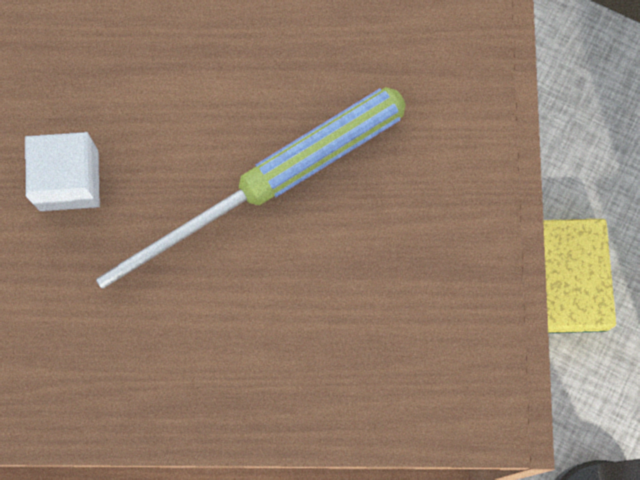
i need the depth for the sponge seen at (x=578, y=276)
95.7 cm

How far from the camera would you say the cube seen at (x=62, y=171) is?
42.3 cm

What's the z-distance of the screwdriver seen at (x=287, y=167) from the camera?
43.3 cm

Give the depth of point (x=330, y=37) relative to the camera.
46.1 cm

